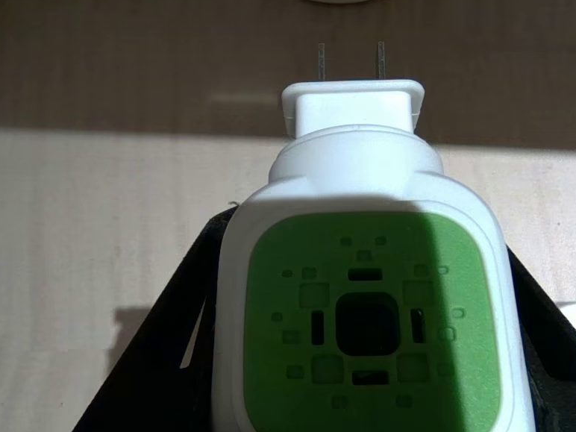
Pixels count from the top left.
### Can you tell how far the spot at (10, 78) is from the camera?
19.4cm

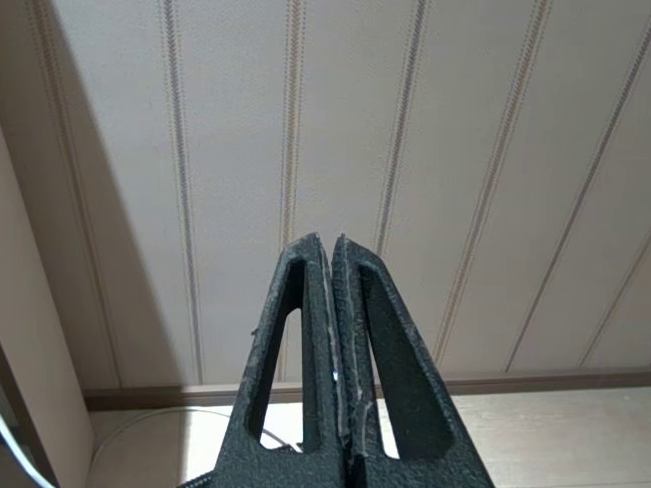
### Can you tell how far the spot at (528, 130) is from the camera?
73.4cm

